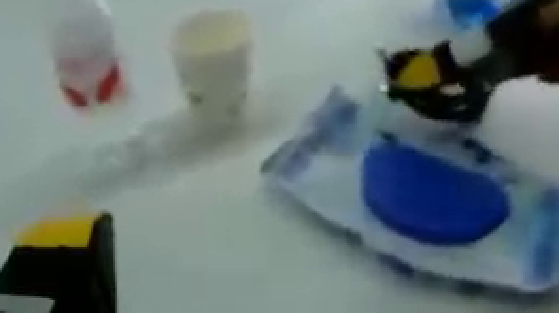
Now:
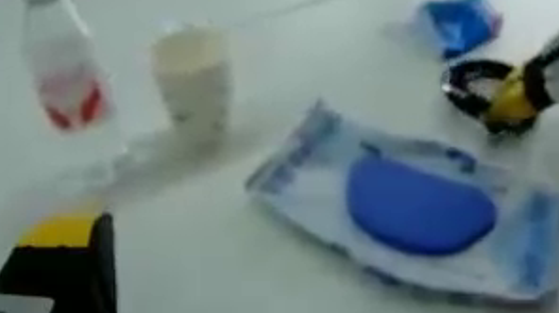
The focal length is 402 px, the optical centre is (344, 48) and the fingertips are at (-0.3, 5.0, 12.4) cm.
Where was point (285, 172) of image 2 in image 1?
[300, 158]
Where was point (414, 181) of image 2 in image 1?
[429, 170]
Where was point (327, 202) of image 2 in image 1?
[342, 188]
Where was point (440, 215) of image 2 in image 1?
[454, 205]
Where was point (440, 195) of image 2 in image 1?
[454, 184]
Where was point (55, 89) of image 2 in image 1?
[73, 67]
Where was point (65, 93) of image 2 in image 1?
[83, 71]
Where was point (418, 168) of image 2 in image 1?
[433, 157]
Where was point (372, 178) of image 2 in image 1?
[387, 165]
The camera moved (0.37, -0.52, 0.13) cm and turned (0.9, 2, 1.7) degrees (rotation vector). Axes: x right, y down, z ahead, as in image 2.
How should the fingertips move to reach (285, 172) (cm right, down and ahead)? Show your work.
Match in image 1: (300, 158)
Lens distortion: small
Without the rotation = (300, 158) rotated by (-0.9, -2, -1.7) degrees = (289, 167)
Parallax in y = 167 - 172 = -5 px, too small to triangulate
Estimated depth ≈ 27.3 cm
Right of the camera ≈ -4.2 cm
Down from the camera ≈ 8.8 cm
Offset = (right, down, depth) - fingertips = (-4.2, 8.8, 27.3) - (-0.3, 5.0, 12.4) = (-3.9, 3.8, 14.9) cm
Is that point where the fingertips would close? no
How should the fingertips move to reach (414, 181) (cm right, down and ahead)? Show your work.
Match in image 1: (429, 170)
Lens distortion: small
Without the rotation = (429, 170) rotated by (-0.9, -2, -1.7) degrees = (418, 174)
Parallax in y = 174 - 181 = -7 px, too small to triangulate
Estimated depth ≈ 27.3 cm
Right of the camera ≈ 5.0 cm
Down from the camera ≈ 9.5 cm
Offset = (right, down, depth) - fingertips = (5.0, 9.5, 27.3) - (-0.3, 5.0, 12.4) = (5.3, 4.5, 14.9) cm
Is that point where the fingertips would close? no
